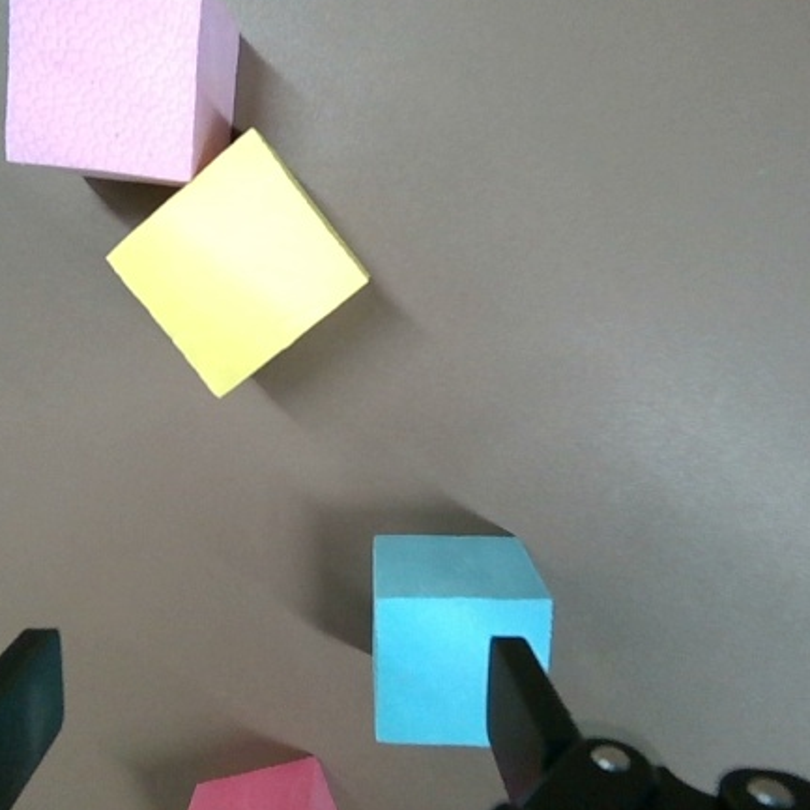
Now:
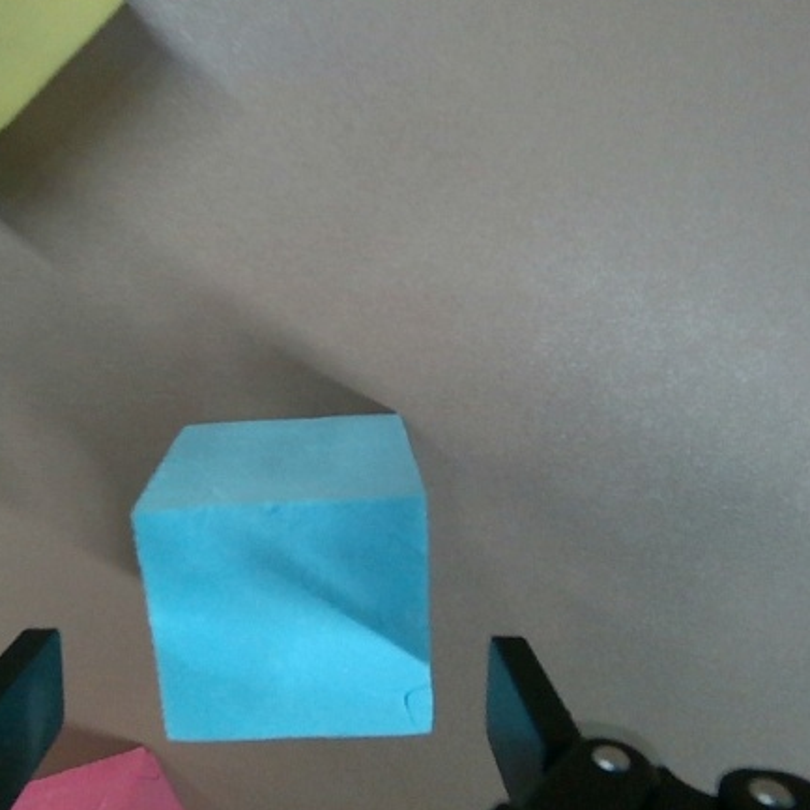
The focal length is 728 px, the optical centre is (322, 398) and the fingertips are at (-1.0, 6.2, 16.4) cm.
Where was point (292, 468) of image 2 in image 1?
[463, 574]
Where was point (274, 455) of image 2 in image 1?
[446, 563]
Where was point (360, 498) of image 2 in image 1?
[511, 598]
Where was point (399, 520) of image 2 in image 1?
[534, 613]
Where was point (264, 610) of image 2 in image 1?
[447, 663]
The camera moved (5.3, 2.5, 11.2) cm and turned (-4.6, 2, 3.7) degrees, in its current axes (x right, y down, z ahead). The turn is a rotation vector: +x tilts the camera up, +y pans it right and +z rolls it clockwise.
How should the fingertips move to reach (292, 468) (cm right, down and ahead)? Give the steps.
Same point in image 1: (463, 574)
Lens distortion: small
Without the rotation = (463, 574) rotated by (4.6, -2, -3.7) degrees = (444, 504)
Parallax in x = 444 − 292 = 152 px
Pixels from centre = 444 − 322 = 122 px
Depth = (focal length × move right − pixels from centre × move ahead) ÷ parallax = (728 × 5.3 − 122 × 11.2) ÷ 152 = (3858.4 − 1366.4) ÷ 152 = 2492 ÷ 152 = 16.4 cm
Right of the camera = (x − centre x) × depth ÷ focal length = (292 − 322) × 16.4 ÷ 728 = -0.7 cm
Down from the camera = (y − centre y) × depth ÷ focal length = (468 − 398) × 16.4 ÷ 728 = 1.6 cm
Offset = (right, down, depth) − fingertips = (-0.7, 1.6, 16.4) − (-1.0, 6.2, 16.4) = (0.3, -4.6, 0.0) cm
Between the fingers? no
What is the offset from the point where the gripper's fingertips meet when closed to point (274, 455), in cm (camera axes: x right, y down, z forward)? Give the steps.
Same point in image 1: (446, 563)
Lens distortion: small
Without the rotation = (446, 563) rotated by (4.6, -2, -3.7) degrees = (427, 495)
Parallax in x = 427 − 274 = 153 px
Pixels from centre = 427 − 322 = 105 px
Depth = (focal length × move right − pixels from centre × move ahead) ÷ parallax = (728 × 5.3 − 105 × 11.2) ÷ 153 = (3858.4 − 1176) ÷ 153 = 2682.4 ÷ 153 = 17.5 cm
Right of the camera = (x − centre x) × depth ÷ focal length = (274 − 322) × 17.5 ÷ 728 = -1.2 cm
Down from the camera = (y − centre y) × depth ÷ focal length = (455 − 398) × 17.5 ÷ 728 = 1.4 cm
Offset = (right, down, depth) − fingertips = (-1.2, 1.4, 17.5) − (-1.0, 6.2, 16.4) = (-0.2, -4.8, 1.1) cm
Between the fingers? no
